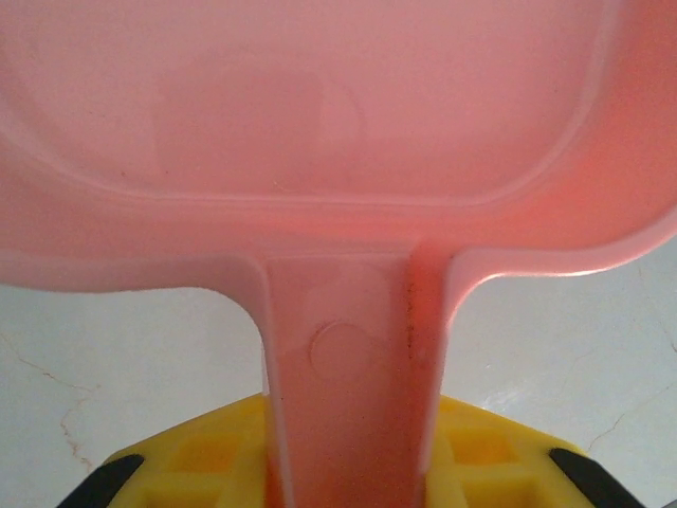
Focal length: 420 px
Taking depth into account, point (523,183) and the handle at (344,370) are 55 millimetres apart.
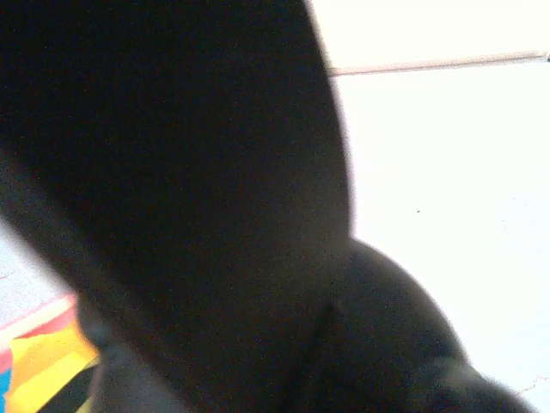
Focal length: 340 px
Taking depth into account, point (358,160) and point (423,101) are 129 millimetres apart.
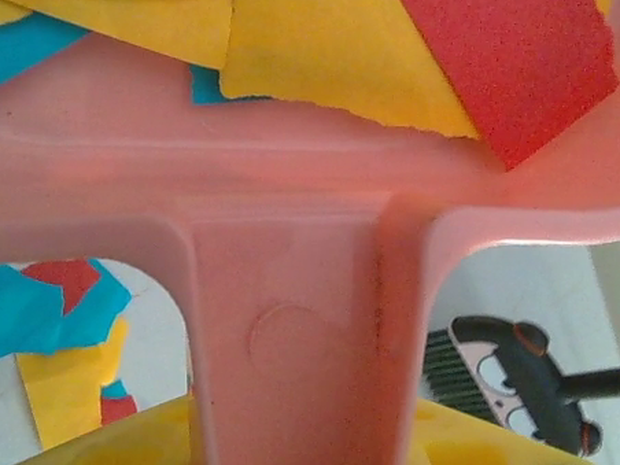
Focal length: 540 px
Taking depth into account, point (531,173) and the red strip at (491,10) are 26 millimetres apart.
